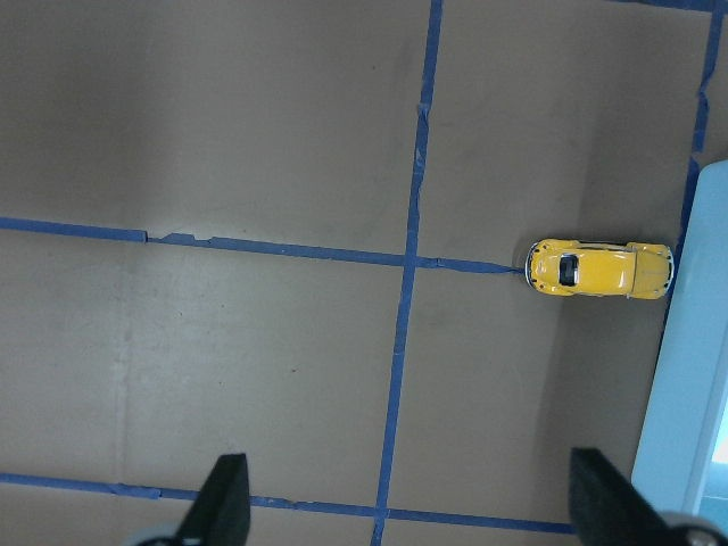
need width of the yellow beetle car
roughly 44 mm
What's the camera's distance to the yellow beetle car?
roughly 440 mm
